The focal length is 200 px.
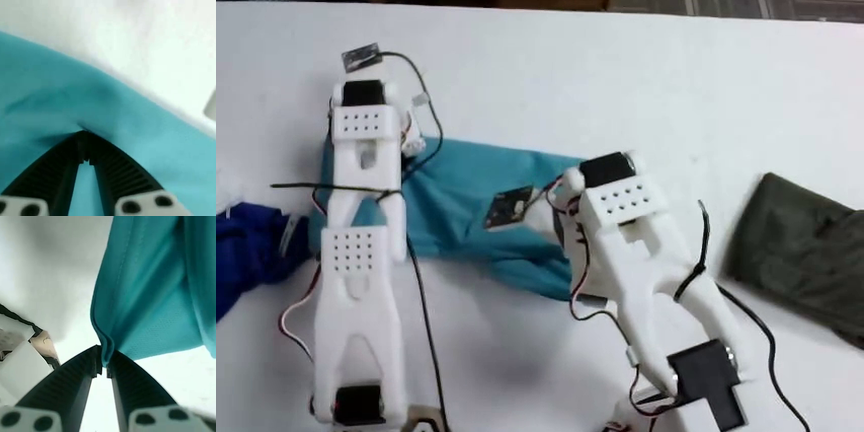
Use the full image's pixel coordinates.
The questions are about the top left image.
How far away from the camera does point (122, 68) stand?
140 millimetres

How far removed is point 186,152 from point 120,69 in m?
0.075

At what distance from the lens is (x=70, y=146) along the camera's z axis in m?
0.115

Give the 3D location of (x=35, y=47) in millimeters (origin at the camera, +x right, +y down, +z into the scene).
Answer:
(-44, -37, 122)

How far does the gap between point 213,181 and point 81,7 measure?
0.153 metres

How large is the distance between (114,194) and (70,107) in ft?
0.213

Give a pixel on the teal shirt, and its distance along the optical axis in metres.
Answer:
(22, 108), 0.127 metres

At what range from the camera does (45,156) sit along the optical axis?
10.4 cm

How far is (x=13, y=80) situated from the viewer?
0.122 metres

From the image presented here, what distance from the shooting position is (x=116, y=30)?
0.133 metres

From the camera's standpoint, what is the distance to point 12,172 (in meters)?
0.135

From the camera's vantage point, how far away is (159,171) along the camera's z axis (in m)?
0.148

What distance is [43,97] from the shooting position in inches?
4.99

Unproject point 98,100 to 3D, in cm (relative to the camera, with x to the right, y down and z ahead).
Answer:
(-0.6, -0.5, 13.2)
